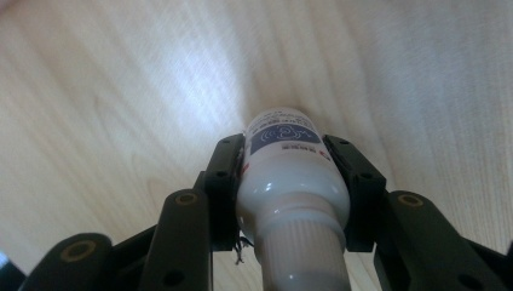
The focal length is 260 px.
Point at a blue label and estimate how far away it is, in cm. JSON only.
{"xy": [280, 132], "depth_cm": 8.3}
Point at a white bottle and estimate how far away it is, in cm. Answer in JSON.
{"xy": [293, 197], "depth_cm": 6.7}
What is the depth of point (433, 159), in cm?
12.0
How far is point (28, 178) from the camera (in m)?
0.143
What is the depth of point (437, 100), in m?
0.109
